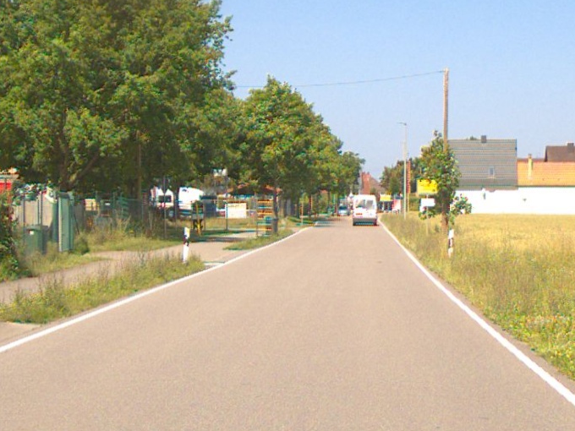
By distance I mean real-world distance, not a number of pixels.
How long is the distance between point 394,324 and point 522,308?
6.21 feet

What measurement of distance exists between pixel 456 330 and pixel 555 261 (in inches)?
510

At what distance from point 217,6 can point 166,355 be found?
4662cm

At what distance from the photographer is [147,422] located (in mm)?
10030

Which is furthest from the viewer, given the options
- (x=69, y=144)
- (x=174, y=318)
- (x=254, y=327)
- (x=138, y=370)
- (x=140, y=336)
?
(x=69, y=144)

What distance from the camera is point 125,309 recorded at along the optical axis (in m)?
21.2

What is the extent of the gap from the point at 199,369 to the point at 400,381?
7.15ft

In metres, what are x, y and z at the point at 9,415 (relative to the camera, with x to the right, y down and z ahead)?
(-2.07, 1.42, 10.34)

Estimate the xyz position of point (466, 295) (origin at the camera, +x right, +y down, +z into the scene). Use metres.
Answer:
(3.37, 1.44, 25.59)

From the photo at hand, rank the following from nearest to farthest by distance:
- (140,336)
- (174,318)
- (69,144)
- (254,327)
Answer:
(140,336) → (254,327) → (174,318) → (69,144)

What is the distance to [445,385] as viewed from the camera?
1233 cm

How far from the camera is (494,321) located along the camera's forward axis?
19388 millimetres

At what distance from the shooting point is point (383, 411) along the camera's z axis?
34.8 ft

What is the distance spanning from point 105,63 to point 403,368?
156 feet

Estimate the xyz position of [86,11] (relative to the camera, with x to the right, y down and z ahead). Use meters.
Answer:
(-8.18, -7.93, 56.30)

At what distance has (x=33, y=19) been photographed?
195 feet

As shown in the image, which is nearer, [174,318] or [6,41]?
[174,318]

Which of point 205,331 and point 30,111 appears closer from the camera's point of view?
point 205,331

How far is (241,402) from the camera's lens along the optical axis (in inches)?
435

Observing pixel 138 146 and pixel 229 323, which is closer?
pixel 229 323

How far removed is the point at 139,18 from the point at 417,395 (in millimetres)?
47976

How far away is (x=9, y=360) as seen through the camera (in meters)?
14.2

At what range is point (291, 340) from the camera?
1653 cm
